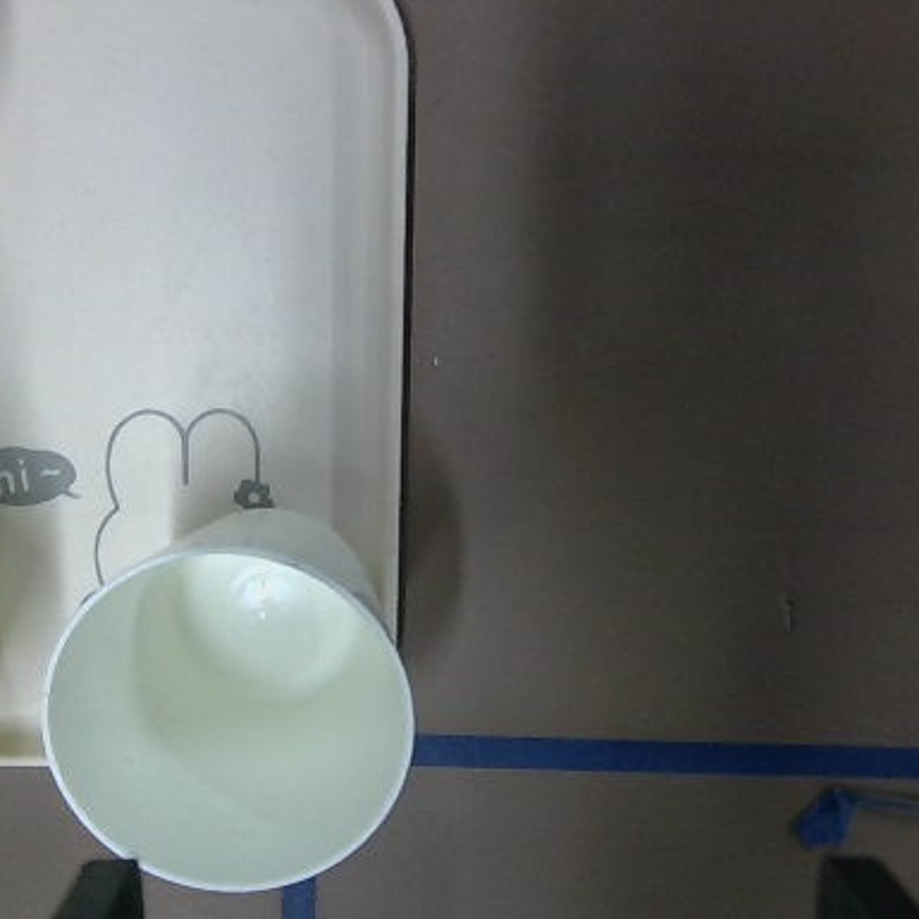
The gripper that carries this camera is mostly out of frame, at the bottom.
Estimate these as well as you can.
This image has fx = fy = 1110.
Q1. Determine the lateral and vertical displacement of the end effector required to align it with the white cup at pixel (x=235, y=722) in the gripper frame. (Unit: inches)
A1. 2.3 to the left, then 0.9 down

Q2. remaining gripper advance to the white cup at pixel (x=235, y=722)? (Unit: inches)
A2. 5.4

